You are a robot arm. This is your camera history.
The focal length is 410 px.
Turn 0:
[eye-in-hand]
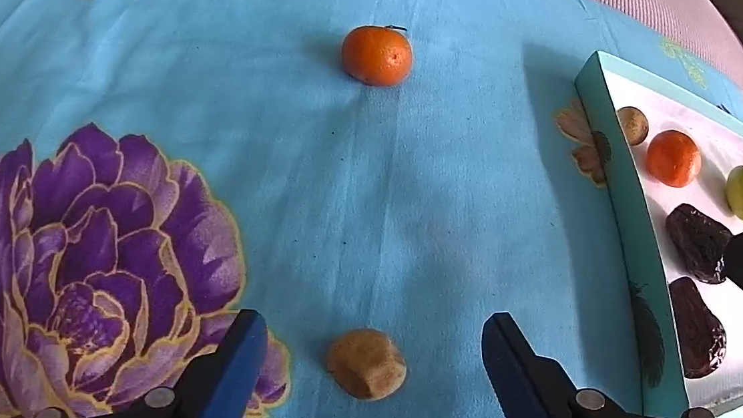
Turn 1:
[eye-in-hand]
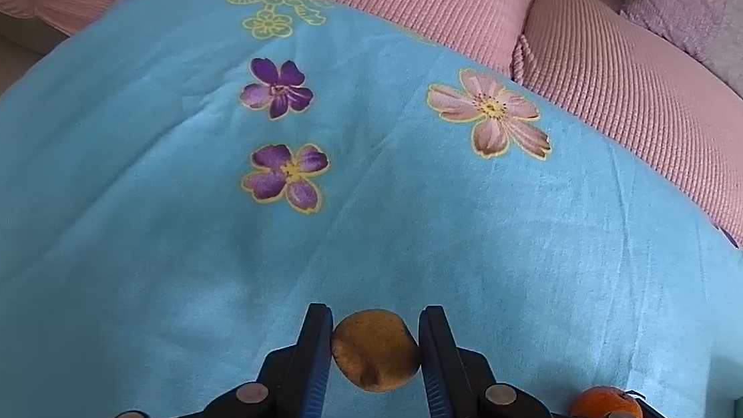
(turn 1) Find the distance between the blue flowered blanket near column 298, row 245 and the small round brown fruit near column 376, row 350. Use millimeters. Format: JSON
{"result_mm": 77}
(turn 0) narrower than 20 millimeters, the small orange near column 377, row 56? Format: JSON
{"result": false}
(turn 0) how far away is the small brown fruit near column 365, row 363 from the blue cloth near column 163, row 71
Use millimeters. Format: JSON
{"result_mm": 168}
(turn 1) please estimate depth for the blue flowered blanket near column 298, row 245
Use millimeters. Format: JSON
{"result_mm": 174}
